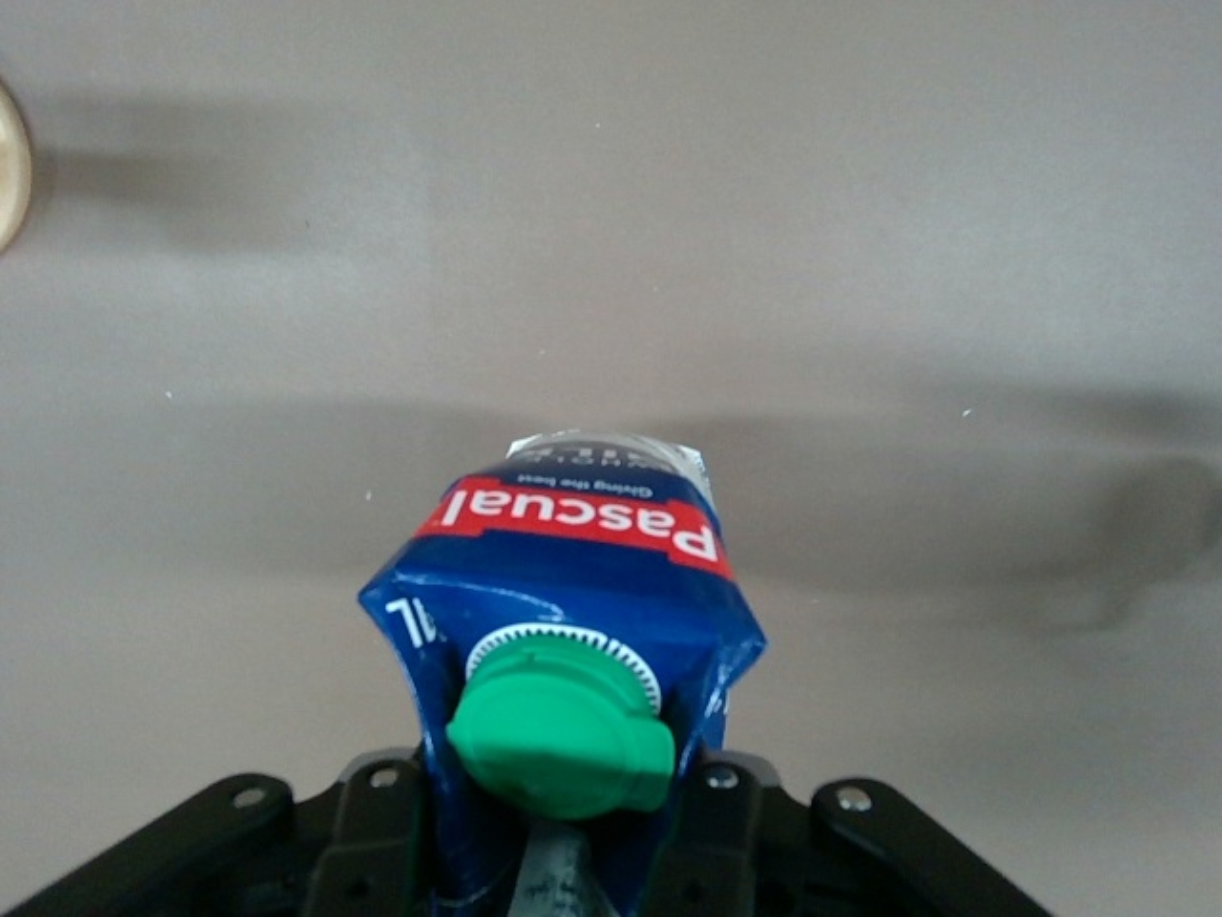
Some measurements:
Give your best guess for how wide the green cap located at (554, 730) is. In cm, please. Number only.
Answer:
3.6
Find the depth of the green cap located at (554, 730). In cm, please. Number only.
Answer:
11.5
